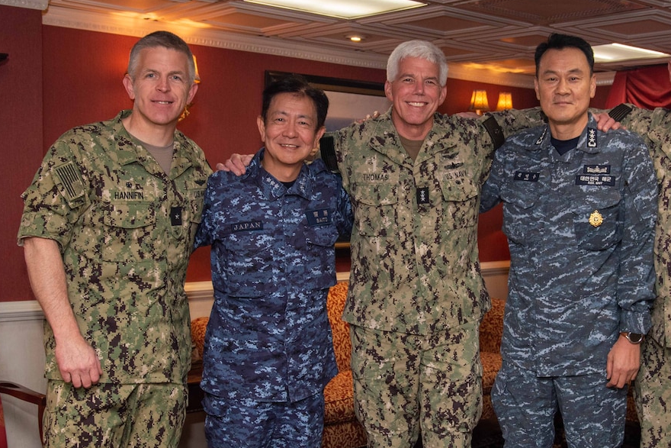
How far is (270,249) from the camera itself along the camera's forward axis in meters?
2.87

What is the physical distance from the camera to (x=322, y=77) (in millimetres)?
6011

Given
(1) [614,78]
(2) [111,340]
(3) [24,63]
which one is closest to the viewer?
(2) [111,340]

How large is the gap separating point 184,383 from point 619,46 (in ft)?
13.7

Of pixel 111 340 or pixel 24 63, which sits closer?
pixel 111 340

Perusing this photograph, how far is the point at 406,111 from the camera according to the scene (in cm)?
287

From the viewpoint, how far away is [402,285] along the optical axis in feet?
9.39

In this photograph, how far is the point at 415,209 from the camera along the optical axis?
2898 millimetres

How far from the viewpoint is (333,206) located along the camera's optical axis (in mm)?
3001

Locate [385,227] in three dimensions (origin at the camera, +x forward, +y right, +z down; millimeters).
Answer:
(2909, 168, 11)

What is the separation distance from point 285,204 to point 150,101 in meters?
0.53

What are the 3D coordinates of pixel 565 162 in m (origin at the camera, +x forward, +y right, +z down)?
(2.82, 0.75, -0.20)

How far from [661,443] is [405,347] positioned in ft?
3.05

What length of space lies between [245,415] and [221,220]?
64cm

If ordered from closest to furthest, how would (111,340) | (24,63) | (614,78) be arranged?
1. (111,340)
2. (24,63)
3. (614,78)

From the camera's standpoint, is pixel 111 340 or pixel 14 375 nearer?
pixel 111 340

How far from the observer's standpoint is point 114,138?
109 inches

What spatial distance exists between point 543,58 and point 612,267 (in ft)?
2.33

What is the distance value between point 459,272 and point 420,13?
220 cm

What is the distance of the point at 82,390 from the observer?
263cm

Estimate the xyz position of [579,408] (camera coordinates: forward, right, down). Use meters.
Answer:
(2.77, 0.80, 0.60)

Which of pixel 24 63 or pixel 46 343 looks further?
pixel 24 63

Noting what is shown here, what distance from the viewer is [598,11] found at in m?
4.44
